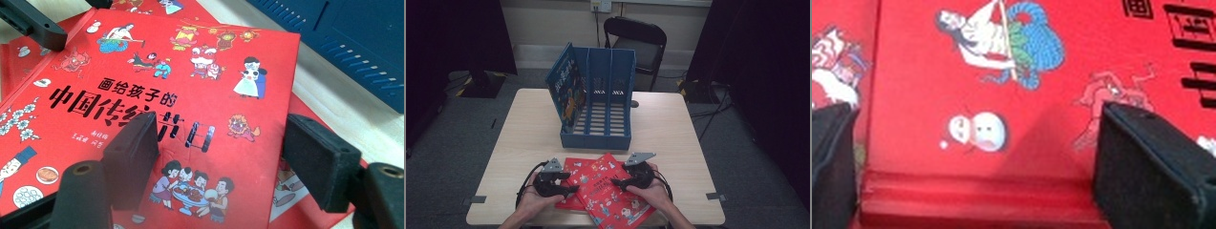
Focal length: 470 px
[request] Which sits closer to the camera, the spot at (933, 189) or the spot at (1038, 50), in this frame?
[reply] spot at (933, 189)
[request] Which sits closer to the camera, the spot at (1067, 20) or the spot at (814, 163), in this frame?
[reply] spot at (814, 163)
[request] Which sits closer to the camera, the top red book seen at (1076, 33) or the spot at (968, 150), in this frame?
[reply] spot at (968, 150)
